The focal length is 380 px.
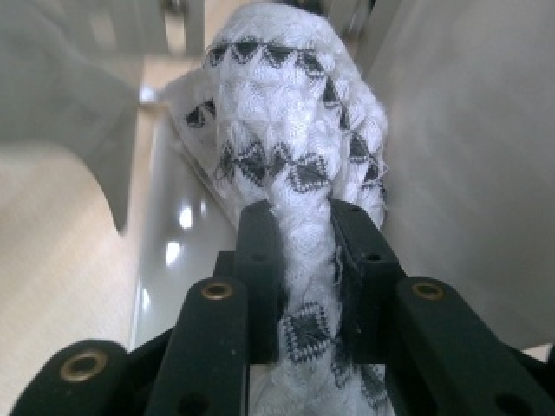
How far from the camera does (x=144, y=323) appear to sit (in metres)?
0.118

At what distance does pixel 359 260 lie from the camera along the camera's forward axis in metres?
0.079

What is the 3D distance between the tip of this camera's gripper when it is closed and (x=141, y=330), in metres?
0.058

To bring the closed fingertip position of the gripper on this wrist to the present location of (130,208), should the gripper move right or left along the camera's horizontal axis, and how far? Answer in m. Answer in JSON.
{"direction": "left", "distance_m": 0.059}

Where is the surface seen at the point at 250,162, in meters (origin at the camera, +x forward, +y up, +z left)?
(0.102, 0.012, 0.007)

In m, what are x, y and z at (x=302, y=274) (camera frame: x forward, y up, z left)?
(0.088, -0.016, -0.006)

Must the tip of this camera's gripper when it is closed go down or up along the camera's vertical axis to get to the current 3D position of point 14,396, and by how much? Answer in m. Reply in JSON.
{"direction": "down", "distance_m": 0.045}

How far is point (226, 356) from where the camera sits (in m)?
0.056

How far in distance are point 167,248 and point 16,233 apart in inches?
2.01

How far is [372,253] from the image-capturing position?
80 mm

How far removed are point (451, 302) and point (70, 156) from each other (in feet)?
0.455

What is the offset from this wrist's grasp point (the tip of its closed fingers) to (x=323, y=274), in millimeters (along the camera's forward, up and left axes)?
(-25, -8, -5)

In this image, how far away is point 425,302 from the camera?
6.9cm

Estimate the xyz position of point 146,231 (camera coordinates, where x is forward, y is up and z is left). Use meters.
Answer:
(0.133, -0.008, 0.047)

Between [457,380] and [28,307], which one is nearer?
[457,380]

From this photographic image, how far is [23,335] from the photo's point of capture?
0.110m

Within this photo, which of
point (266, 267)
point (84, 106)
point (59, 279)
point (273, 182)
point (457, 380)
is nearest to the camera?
point (457, 380)

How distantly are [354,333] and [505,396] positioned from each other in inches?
1.28

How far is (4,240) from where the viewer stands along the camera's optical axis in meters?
0.122

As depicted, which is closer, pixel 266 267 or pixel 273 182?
pixel 266 267

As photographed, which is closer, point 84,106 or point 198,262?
point 198,262

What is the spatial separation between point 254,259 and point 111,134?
104 mm

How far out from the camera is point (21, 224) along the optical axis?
0.414 feet

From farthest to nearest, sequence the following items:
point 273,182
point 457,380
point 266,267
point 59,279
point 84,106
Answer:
point 84,106 > point 59,279 > point 273,182 > point 266,267 > point 457,380

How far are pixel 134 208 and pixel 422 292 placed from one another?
0.103 metres

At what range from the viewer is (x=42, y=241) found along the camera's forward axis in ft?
0.409
